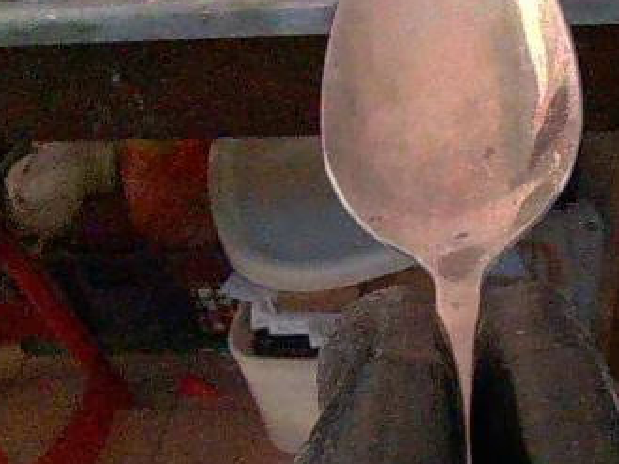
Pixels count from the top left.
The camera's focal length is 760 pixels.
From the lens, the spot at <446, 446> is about 6.4 cm away.
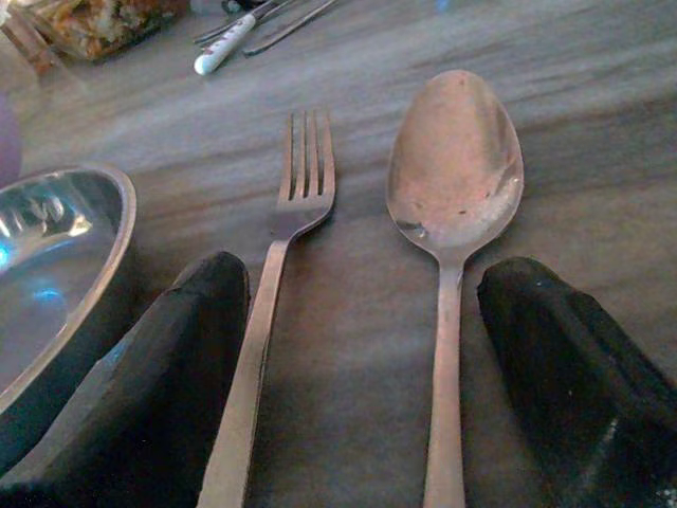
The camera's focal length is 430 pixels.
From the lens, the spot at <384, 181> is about 14.9 cm away.
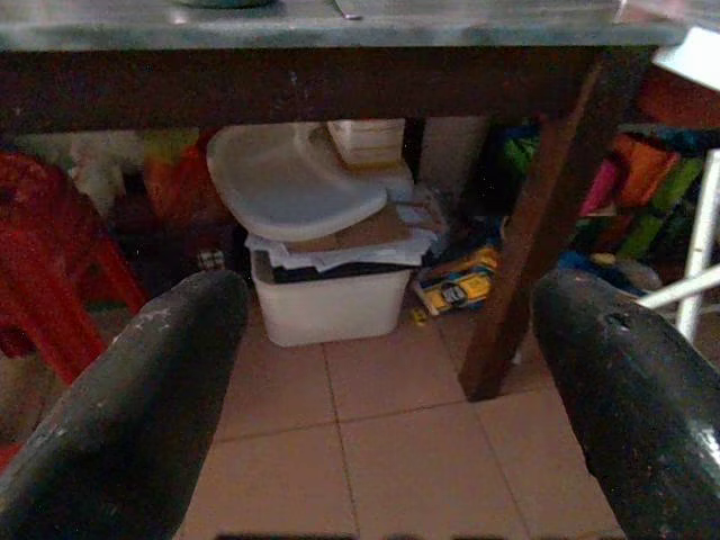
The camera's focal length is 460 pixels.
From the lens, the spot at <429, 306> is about 101.3 cm away.
